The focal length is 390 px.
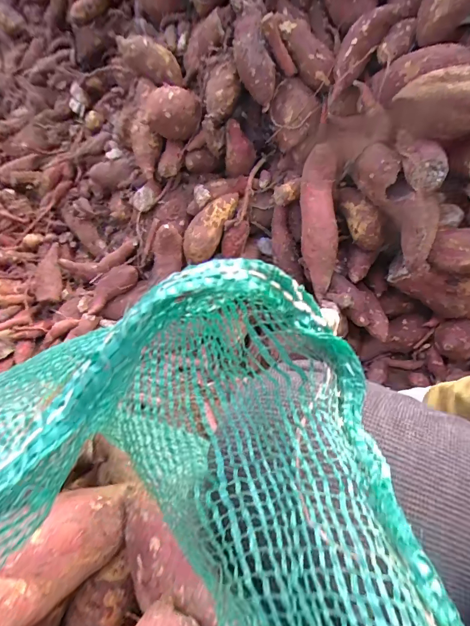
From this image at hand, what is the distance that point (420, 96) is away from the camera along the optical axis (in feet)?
1.409

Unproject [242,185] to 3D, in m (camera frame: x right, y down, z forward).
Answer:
(0.011, -0.202, 0.630)

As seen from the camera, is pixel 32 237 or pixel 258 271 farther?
pixel 32 237

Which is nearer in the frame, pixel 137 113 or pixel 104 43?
pixel 137 113

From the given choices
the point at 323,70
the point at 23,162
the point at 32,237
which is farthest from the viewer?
the point at 23,162

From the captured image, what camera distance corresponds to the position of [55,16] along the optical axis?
0.896 metres

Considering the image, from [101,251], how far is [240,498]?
637mm

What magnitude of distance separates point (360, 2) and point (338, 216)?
10.68 inches

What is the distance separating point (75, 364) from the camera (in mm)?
187

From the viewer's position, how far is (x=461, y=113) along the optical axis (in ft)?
1.435

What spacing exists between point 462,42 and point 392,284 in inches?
11.80

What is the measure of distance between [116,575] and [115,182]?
0.577 meters

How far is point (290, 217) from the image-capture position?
0.603 metres

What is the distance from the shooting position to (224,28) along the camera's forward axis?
60.9cm

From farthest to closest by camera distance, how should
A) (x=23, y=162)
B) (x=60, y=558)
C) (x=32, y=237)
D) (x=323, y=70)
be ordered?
1. (x=23, y=162)
2. (x=32, y=237)
3. (x=323, y=70)
4. (x=60, y=558)

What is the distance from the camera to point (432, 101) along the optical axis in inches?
16.91

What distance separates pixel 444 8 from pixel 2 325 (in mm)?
738

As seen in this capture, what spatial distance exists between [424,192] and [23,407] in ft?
1.569

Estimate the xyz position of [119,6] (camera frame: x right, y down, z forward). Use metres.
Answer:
(-0.235, -0.623, 0.812)

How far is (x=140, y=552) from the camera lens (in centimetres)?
21.6

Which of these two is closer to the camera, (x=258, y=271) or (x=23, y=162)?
(x=258, y=271)

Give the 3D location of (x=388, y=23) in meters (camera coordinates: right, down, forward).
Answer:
(0.185, -0.348, 0.491)

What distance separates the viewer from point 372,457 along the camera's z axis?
12.8 cm
